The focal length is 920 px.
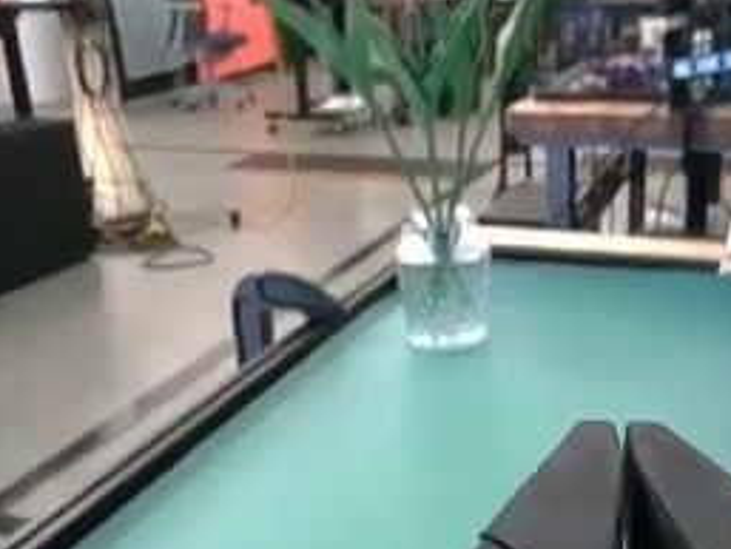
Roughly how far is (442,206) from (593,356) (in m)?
0.158

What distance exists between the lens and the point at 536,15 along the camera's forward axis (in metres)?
0.610

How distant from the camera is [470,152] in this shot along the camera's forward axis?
65.3 centimetres

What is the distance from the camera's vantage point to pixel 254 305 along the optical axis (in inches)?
30.61

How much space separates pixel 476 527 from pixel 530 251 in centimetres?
44.5

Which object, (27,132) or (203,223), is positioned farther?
(203,223)

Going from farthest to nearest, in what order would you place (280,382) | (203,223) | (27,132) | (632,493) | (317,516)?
(203,223)
(27,132)
(280,382)
(317,516)
(632,493)

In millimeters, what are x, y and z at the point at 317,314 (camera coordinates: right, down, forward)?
(-34, 32, 747)

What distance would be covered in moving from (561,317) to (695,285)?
136mm

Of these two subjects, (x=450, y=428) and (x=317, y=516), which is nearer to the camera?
(x=317, y=516)

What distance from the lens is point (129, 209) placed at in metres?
4.457

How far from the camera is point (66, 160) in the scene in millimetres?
3985

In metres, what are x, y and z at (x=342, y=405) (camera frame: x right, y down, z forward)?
(-0.013, 0.088, 0.627)

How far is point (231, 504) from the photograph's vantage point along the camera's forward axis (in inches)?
20.65

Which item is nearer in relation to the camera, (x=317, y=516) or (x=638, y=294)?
(x=317, y=516)

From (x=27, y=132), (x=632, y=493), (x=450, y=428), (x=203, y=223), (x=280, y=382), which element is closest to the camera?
(x=632, y=493)

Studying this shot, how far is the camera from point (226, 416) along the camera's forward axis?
2.032 feet

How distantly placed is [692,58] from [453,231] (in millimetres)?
216

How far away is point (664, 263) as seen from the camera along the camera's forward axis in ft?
2.710

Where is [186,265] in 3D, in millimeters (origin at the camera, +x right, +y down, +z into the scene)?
(-708, -31, 3991)

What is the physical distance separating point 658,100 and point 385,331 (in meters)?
1.284

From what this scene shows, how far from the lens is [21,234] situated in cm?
385.0

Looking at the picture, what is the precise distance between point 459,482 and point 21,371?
9.255ft
